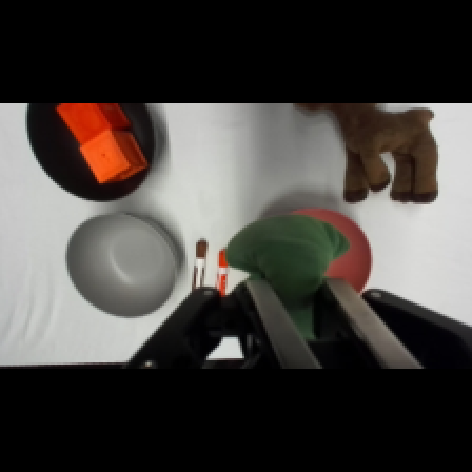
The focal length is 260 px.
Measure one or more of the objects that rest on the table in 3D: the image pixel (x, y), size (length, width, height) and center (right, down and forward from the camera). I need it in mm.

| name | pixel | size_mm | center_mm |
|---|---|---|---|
| gray bowl | [127, 266] | [170, 162, 56] | [-178, 50, 429] |

